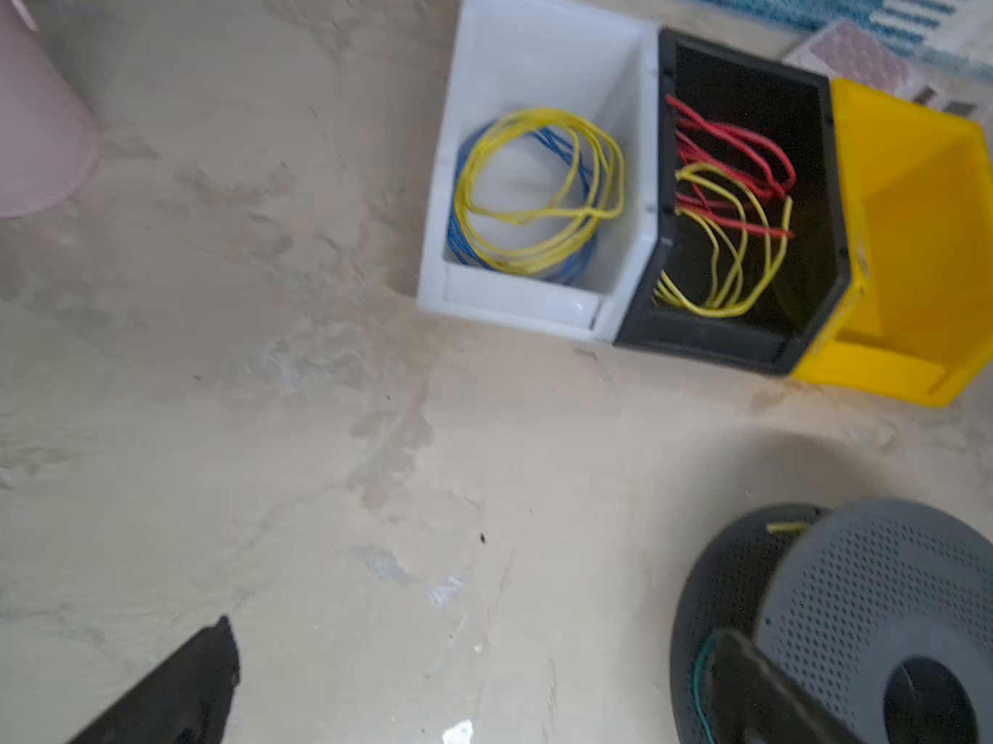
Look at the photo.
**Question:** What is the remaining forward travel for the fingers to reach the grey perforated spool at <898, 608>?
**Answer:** 10.8 cm

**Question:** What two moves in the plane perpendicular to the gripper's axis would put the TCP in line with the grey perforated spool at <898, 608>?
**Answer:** 21.8 cm right / 11.9 cm down

